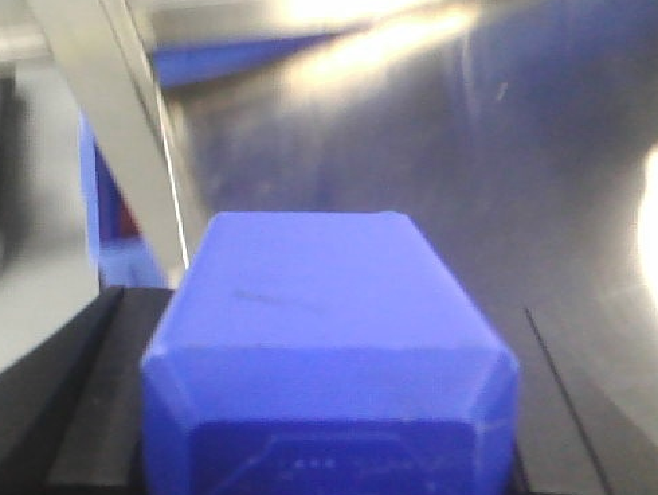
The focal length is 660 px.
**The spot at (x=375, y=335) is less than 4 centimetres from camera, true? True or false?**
False.

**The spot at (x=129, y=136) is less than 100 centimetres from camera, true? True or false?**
True.

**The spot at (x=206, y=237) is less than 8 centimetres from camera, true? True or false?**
False.

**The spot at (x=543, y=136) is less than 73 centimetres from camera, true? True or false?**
True.

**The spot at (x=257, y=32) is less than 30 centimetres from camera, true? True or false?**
False.

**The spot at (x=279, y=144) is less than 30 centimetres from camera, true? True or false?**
False.

